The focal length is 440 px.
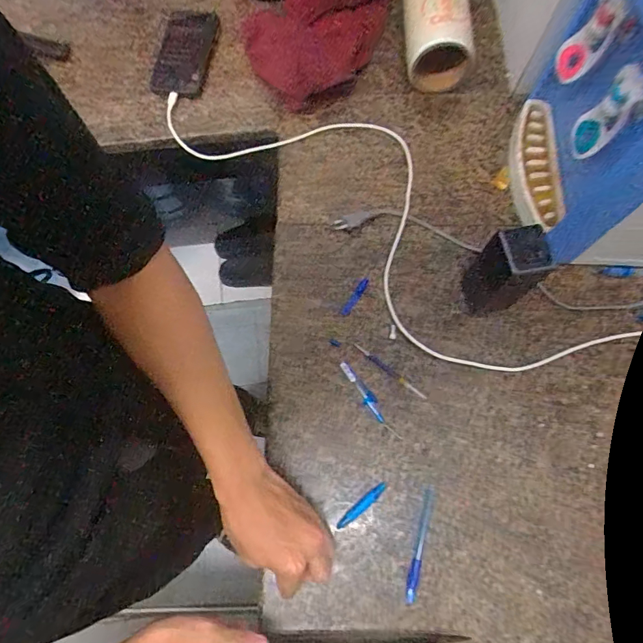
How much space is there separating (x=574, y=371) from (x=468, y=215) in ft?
0.792

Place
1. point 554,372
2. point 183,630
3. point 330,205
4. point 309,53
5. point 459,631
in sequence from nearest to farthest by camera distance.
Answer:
point 183,630 → point 459,631 → point 554,372 → point 330,205 → point 309,53

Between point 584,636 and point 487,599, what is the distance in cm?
9.7

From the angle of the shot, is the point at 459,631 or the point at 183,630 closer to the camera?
the point at 183,630

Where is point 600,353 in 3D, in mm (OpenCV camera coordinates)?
(337, 38, 528)

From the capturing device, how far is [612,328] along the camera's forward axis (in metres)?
0.538

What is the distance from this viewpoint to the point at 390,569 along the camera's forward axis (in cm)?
46.6

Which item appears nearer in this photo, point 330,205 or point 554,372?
point 554,372

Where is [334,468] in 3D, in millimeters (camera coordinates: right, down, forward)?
(15, 169, 499)

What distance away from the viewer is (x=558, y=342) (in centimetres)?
53.4

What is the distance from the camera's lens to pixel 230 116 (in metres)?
0.647

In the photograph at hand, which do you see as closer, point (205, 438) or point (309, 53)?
point (205, 438)

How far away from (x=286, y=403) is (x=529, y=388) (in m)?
0.288

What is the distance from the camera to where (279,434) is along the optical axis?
50.9cm

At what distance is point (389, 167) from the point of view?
618mm

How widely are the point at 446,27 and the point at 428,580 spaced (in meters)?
0.677

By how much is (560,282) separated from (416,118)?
1.021 ft

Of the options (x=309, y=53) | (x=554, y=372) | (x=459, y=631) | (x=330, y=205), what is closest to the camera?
(x=459, y=631)

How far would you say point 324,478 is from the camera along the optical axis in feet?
1.627

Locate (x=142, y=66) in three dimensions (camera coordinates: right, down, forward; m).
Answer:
(-0.277, -0.395, 0.675)

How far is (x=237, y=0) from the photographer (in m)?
0.722

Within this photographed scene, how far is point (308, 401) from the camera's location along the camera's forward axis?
1.714 ft

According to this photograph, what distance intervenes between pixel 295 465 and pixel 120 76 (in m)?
0.637
